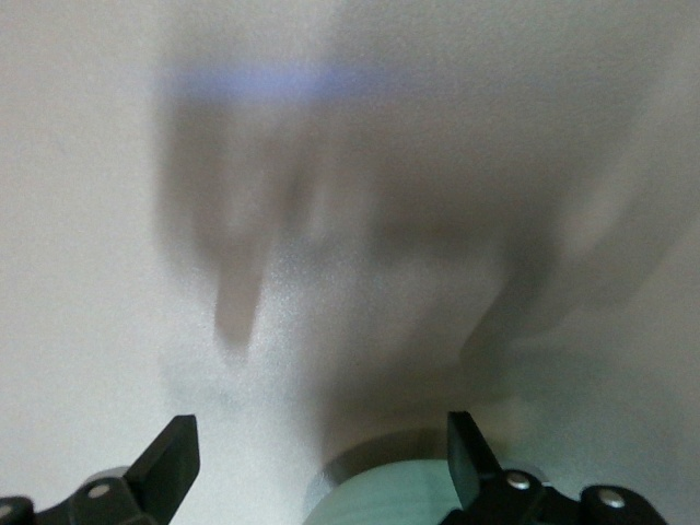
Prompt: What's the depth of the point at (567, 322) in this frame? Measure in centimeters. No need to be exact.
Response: 15

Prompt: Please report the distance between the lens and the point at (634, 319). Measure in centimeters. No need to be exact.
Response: 15

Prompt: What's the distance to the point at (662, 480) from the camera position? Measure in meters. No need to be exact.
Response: 0.19

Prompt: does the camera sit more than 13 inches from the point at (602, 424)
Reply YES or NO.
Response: NO

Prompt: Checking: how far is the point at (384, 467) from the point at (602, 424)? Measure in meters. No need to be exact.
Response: 0.09

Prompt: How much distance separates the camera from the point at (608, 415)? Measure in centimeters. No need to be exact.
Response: 17

